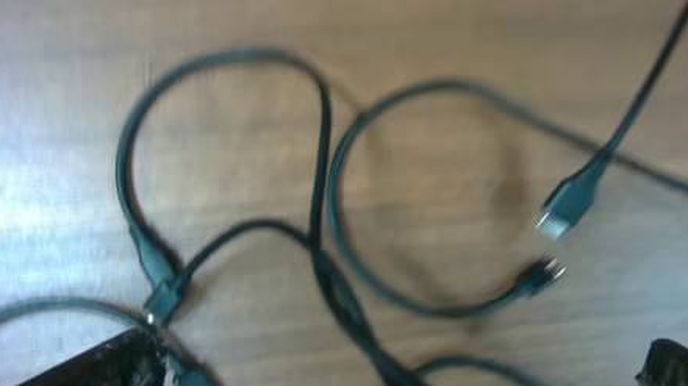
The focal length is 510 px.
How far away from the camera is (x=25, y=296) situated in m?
0.290

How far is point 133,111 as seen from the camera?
309 millimetres

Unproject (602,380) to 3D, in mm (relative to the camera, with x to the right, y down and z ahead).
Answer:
(152, 110, 282)

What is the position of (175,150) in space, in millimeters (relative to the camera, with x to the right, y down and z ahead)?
(-95, -24, 305)

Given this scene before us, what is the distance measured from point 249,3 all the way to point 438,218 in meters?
0.177

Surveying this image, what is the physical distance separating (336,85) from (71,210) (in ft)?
0.539

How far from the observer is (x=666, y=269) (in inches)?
11.53

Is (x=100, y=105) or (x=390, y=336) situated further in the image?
(x=100, y=105)

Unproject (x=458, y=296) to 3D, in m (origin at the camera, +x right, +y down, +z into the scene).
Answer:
(0.067, 0.060, 0.290)

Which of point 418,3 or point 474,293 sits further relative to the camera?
point 418,3

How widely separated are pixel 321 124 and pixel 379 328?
0.124 meters

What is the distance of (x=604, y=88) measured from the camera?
31.4 cm

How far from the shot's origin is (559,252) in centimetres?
29.5

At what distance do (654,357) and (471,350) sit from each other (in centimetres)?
20.7

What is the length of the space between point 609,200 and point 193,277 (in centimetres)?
25.2

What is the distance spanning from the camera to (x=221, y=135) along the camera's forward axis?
30.7cm

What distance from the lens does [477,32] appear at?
0.320 meters

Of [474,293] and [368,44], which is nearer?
[474,293]

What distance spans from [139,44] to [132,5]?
0.086ft

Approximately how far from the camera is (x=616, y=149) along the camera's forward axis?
306 mm

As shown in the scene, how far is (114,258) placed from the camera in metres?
0.294
